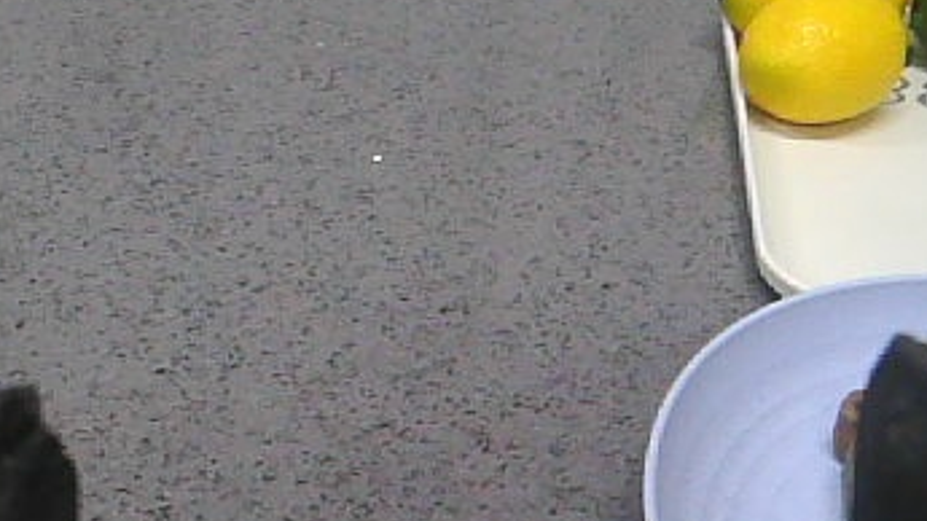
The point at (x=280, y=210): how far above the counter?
0mm
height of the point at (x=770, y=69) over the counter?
30mm
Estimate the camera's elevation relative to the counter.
245mm
